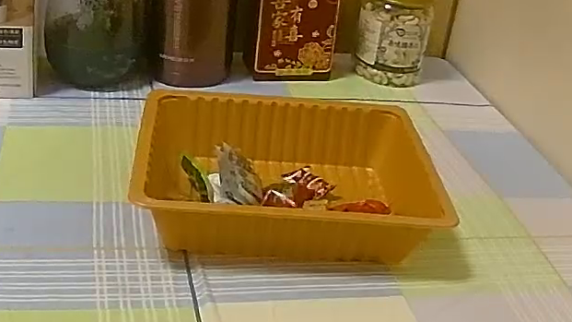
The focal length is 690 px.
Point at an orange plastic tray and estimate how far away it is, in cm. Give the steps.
Location: (424, 169)
Edges: (132, 170), (444, 188)
Size in pixels = sqrt((444 - 132)**2 + (188 - 170)**2) = 313 px
Physical size ~ 26.9 cm
Depth = focal length * physical size / size in pixels = 690 * 26.9 / 313 = 59.3 cm
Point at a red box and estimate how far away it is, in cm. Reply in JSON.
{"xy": [297, 16], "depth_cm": 82.7}
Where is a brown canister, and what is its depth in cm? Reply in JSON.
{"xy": [195, 2], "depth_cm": 79.4}
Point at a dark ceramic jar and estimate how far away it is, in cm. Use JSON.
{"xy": [98, 16], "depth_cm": 77.2}
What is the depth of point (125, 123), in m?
0.76
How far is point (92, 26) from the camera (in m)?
0.78
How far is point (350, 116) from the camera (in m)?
0.69
